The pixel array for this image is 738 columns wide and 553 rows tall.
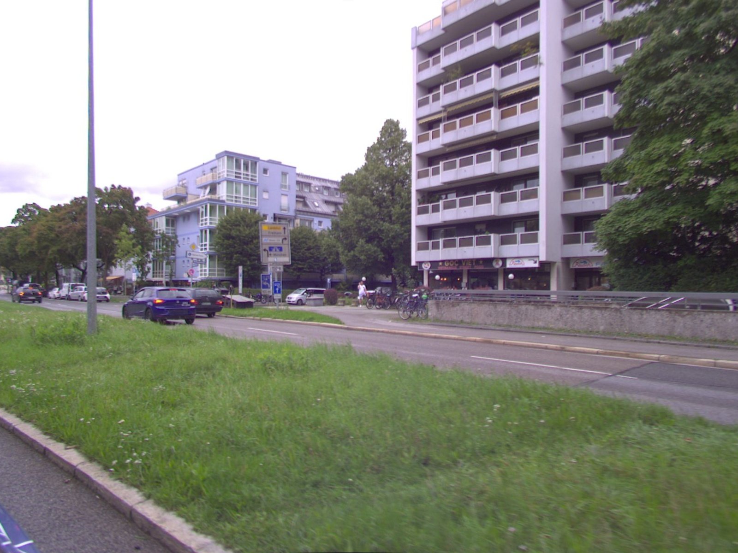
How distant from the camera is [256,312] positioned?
26.5m

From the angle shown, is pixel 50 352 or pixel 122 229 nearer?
pixel 50 352

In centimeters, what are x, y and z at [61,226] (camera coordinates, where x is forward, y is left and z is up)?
(5507, 3785, 601)

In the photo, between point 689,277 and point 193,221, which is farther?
point 193,221

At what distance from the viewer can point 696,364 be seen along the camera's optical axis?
31.7 feet

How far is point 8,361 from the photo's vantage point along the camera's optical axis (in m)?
7.34

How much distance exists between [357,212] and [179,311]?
84.5 ft

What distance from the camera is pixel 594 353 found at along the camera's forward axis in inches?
437

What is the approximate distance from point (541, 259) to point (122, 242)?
40377mm

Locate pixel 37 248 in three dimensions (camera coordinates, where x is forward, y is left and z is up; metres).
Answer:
(54.50, 40.38, 3.33)

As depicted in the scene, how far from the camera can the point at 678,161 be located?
16446 mm

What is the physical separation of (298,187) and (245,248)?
16.5m

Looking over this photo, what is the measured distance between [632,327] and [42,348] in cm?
1409

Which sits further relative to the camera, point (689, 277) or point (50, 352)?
point (689, 277)

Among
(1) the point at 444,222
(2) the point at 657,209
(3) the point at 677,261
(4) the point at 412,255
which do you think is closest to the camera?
(2) the point at 657,209

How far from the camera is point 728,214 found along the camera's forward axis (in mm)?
19854

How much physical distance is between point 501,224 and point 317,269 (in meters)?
26.5

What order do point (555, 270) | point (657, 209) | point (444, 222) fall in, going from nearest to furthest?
point (657, 209), point (555, 270), point (444, 222)

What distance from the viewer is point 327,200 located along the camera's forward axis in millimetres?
66687

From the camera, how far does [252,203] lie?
53.7 m

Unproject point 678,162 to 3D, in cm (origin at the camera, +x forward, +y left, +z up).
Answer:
(1649, -1078, 386)

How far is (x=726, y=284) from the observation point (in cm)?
1748

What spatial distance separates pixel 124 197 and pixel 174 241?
7.18m
